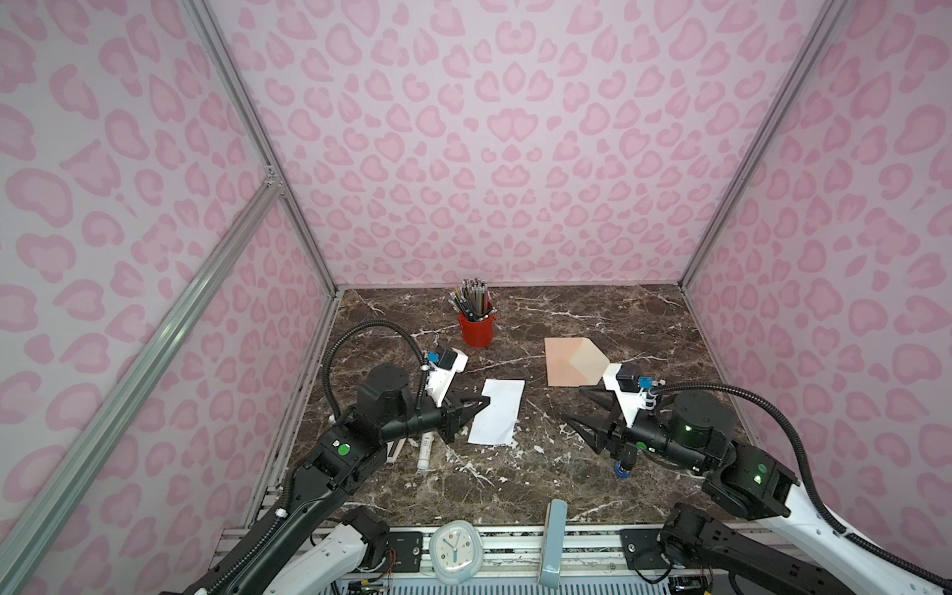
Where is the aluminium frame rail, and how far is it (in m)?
(505, 552), 0.759 m
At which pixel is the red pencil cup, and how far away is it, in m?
(476, 337), 1.079 m
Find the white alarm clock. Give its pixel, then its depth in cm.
(456, 548), 72.8 cm
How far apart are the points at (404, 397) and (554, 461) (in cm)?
49.7
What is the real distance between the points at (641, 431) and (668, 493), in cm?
38.5
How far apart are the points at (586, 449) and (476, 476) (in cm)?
26.8
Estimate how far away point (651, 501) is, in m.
0.812
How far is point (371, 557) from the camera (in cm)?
65.3
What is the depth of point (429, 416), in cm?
63.6
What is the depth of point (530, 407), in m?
0.956
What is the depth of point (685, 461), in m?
0.514
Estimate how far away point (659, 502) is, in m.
0.810
